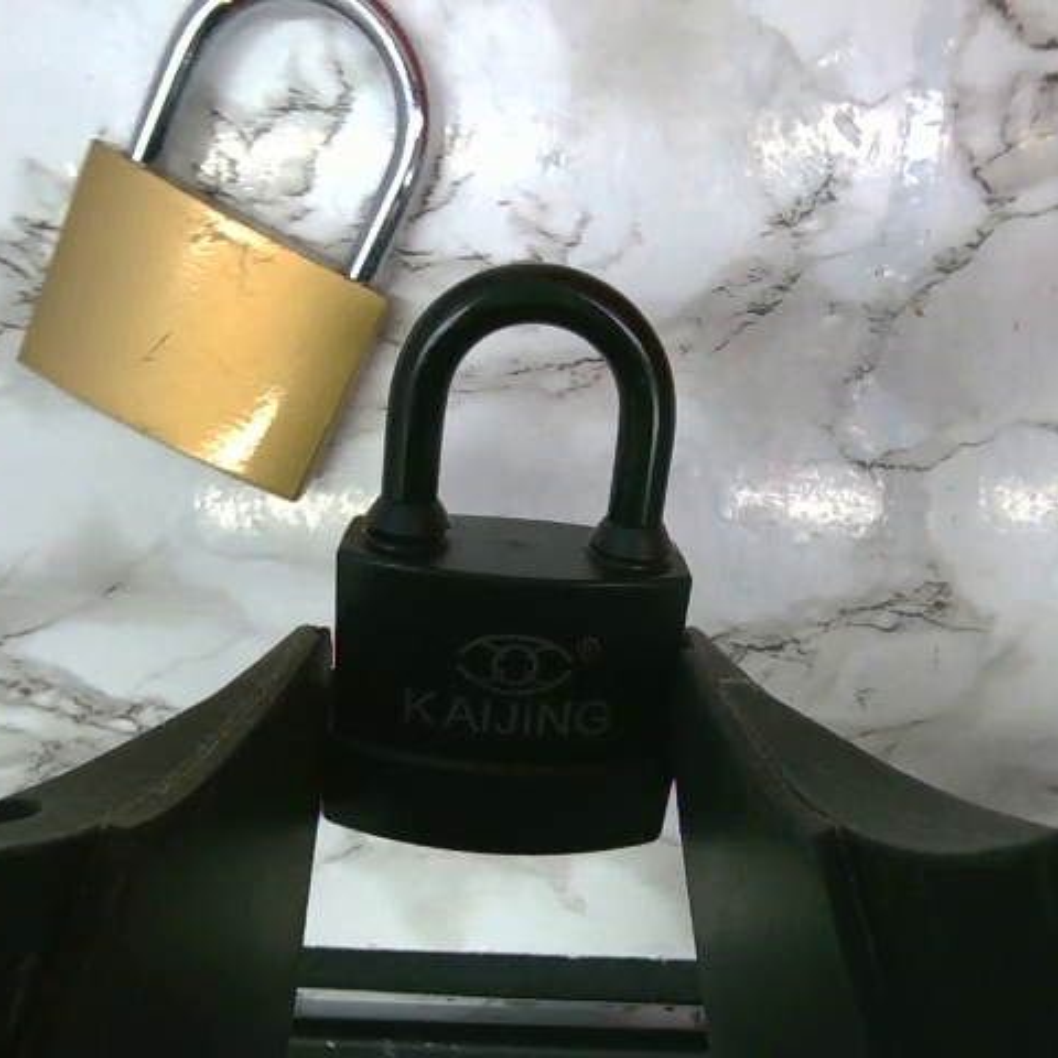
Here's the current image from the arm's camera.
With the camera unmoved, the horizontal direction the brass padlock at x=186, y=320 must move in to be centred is right.
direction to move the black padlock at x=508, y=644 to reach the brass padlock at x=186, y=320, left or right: left
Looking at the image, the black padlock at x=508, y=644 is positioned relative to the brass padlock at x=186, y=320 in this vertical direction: down.
